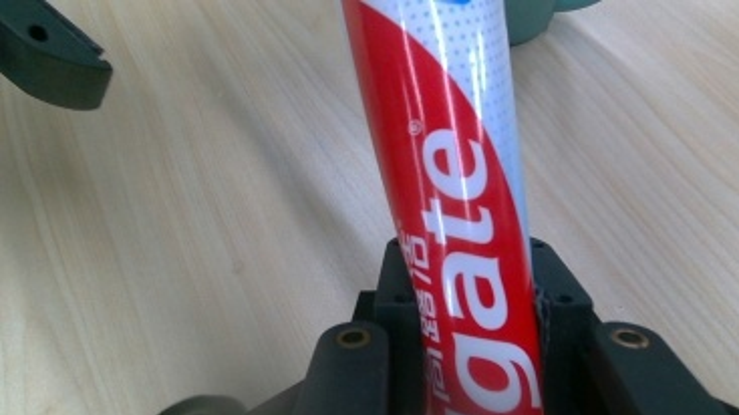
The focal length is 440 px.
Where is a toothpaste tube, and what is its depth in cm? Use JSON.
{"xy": [431, 55], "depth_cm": 6.8}
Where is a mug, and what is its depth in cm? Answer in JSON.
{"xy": [532, 25], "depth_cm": 23.6}
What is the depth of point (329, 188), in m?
0.206
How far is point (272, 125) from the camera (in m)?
0.220
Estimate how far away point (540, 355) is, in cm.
7.9
